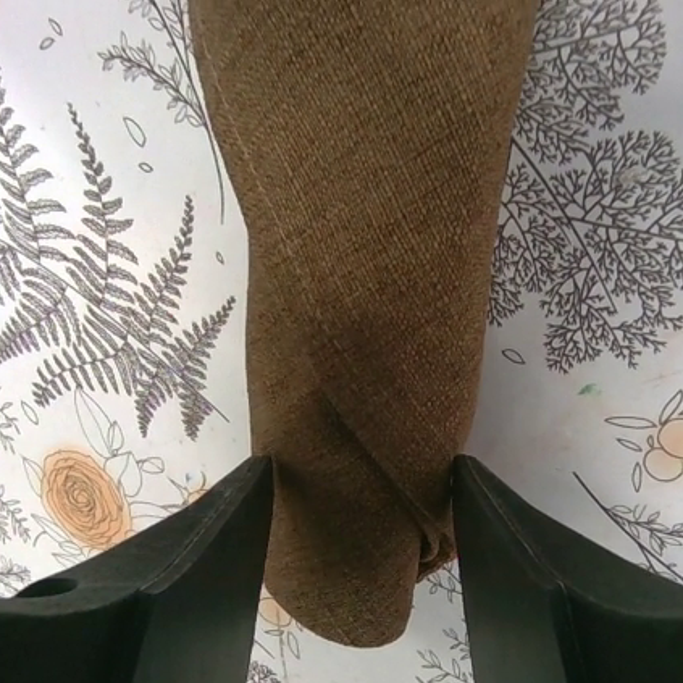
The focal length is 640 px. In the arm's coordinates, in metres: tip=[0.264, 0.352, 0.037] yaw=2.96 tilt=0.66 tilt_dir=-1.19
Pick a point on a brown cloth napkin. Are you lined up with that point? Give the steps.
Brown cloth napkin: pixel (360, 112)
Going straight down, the gripper lands at: (361, 471)
Gap right in the picture ≈ 0.006 m
Gap up in the picture ≈ 0.076 m
Picture right, in the arm's axes = (cos(yaw), sin(yaw)) = (cos(2.96), sin(2.96)) = (-0.984, 0.181)
Picture up, in the arm's axes = (-sin(yaw), cos(yaw)) = (-0.181, -0.984)
Move = gap right · picture right + gap up · picture up = 0.006 · (-0.984, 0.181) + 0.076 · (-0.181, -0.984) = (-0.020, -0.074) m
New position = tip + move = (0.264, 0.352) + (-0.020, -0.074) = (0.244, 0.278) m
Distance to move = √((-0.020)² + (-0.074)²) = 0.077 m
Lined up (within 0.02 m)? 0.077 ≥ 0.02, so no
